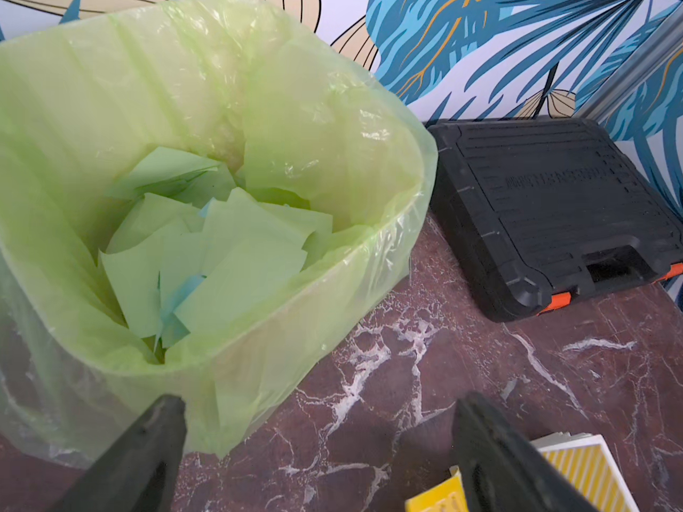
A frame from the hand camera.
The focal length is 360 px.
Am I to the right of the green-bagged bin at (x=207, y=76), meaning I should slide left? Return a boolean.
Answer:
true
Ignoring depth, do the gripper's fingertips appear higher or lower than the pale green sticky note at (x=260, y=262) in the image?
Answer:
lower
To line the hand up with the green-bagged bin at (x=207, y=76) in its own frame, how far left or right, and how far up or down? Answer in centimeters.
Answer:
left by 8.6cm, up by 4.5cm
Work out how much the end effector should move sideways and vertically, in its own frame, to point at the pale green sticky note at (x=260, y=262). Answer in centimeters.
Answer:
left by 4.1cm, down by 6.4cm
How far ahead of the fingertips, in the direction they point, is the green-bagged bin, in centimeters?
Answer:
23.0cm
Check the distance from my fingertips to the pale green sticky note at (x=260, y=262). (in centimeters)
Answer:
17.0cm
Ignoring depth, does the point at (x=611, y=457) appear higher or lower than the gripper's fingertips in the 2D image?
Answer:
lower
